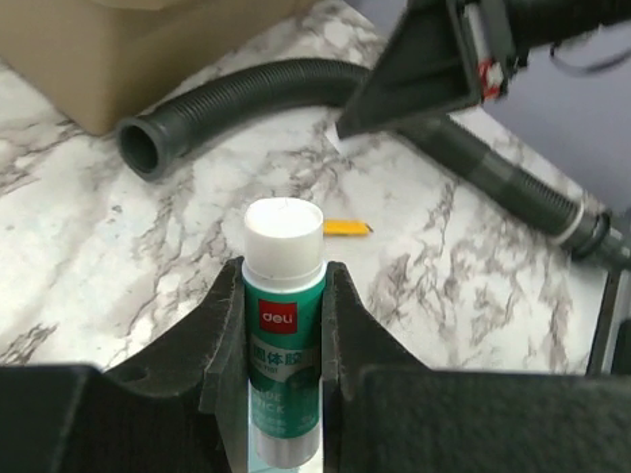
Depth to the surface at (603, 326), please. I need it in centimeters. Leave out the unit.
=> 56.8
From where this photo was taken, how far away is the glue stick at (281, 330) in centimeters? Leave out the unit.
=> 12.1
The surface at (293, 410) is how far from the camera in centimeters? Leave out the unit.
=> 13.4
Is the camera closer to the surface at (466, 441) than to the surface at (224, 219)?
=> Yes.
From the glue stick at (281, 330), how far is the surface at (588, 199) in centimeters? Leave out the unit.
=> 67.1
